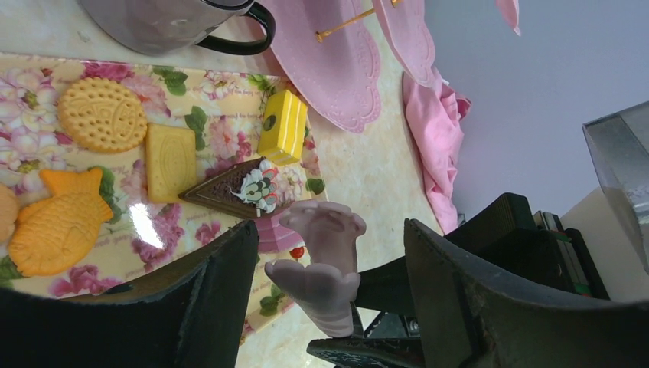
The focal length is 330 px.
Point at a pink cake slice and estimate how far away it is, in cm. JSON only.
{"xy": [280, 239], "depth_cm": 28.0}
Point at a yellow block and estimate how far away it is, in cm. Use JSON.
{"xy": [285, 114], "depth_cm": 31.1}
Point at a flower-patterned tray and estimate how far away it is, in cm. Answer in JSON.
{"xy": [208, 101], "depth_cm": 27.8}
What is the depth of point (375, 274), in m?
0.18
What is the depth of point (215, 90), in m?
0.28
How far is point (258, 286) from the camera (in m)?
0.29
